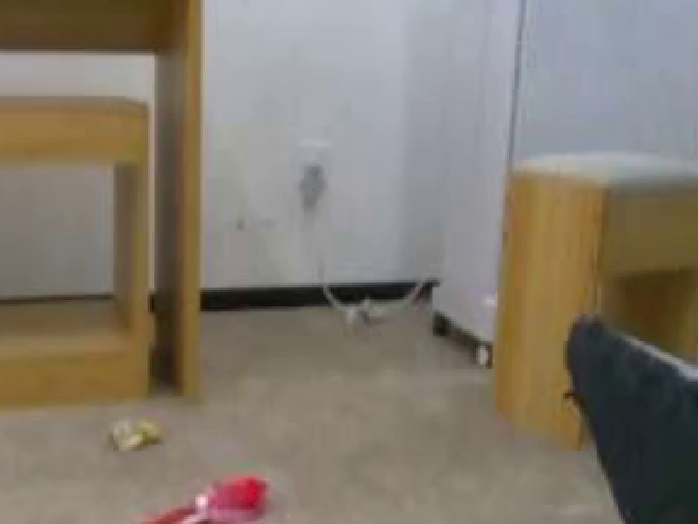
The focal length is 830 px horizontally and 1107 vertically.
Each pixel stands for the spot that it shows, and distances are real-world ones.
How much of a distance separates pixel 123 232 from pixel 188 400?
1.148 ft

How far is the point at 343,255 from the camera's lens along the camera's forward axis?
8.495 ft

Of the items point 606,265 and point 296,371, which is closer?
point 606,265

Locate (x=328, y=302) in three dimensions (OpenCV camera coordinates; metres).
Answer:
(-0.077, 0.098, 2.575)

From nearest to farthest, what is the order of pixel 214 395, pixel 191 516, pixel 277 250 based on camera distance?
pixel 191 516
pixel 214 395
pixel 277 250

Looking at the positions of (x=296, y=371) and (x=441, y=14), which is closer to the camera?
(x=296, y=371)

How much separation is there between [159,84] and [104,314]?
1.437 ft

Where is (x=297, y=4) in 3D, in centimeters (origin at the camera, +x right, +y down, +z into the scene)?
(-16.4, -55.8, 244.3)

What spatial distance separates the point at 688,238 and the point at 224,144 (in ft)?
3.933

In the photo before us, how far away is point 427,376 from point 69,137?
97.7 centimetres

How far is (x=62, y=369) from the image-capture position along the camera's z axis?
5.463 feet

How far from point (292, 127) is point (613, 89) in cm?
84.8

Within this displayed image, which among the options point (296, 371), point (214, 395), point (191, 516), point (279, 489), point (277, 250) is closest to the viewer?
point (191, 516)

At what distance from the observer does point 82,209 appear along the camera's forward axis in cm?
222.9

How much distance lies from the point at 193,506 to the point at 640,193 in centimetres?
100.6

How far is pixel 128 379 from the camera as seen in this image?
1729 millimetres

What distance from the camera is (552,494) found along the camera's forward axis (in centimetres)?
156.0

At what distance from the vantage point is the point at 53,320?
1.856 metres

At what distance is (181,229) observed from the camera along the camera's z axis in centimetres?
172.8

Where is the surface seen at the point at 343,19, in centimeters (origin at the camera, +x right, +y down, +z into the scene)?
(-3.3, -53.1, 250.5)

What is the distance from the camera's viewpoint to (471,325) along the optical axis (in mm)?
2222

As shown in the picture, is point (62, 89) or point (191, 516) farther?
point (62, 89)

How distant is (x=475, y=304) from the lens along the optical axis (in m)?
2.211
